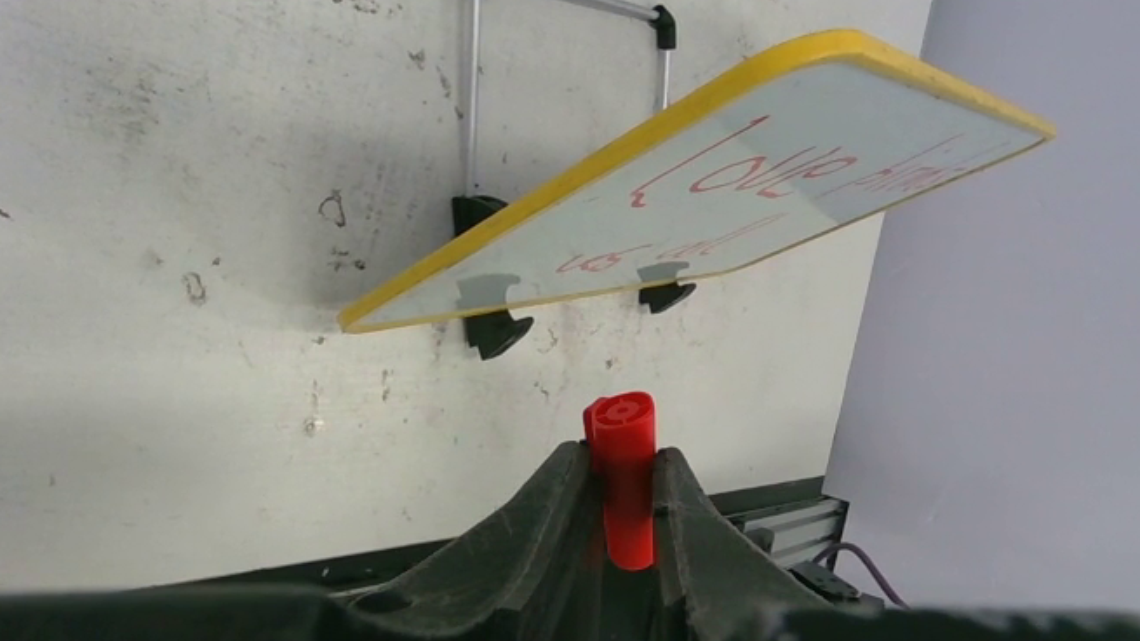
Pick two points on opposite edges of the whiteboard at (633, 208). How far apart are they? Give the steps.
True span ≈ 21.7 cm
Edges: (344, 329), (952, 77)
Span in pixels = √((952 - 344)² + (329 - 77)²) = 658 px
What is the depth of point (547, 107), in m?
0.371
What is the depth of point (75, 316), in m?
0.229
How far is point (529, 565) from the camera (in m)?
0.086
